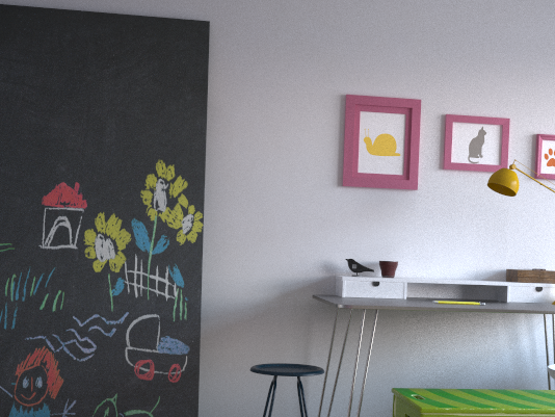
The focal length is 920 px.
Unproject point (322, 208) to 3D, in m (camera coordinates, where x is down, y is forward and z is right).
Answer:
(0.00, 4.47, 0.22)

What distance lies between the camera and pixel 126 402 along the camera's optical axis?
4.14 meters

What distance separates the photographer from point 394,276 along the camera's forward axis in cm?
441

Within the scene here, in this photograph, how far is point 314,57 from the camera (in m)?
4.50

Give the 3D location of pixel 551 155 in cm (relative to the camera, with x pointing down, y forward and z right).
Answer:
(-27, 459, 138)

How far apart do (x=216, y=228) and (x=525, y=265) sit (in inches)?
61.2

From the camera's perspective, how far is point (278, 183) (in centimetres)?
446

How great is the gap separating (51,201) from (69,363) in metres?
0.73

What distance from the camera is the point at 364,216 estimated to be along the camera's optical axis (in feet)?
14.7

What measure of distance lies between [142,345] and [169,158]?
2.84 feet

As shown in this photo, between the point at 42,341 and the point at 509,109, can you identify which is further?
the point at 509,109

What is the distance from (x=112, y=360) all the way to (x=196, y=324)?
40 cm

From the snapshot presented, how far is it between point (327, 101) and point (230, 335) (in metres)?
1.22

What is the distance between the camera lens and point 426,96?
4546 mm

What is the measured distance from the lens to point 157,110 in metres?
4.34

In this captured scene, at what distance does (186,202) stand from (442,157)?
4.18 ft

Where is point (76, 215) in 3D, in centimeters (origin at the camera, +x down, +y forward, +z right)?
(4, 424, -90)

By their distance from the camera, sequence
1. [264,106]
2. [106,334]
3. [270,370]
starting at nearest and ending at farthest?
[270,370] < [106,334] < [264,106]

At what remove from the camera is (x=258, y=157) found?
4.45m

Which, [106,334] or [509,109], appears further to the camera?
[509,109]

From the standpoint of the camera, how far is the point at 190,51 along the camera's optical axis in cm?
440

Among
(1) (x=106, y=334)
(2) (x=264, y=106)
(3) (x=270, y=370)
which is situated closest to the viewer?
(3) (x=270, y=370)

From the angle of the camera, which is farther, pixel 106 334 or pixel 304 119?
pixel 304 119
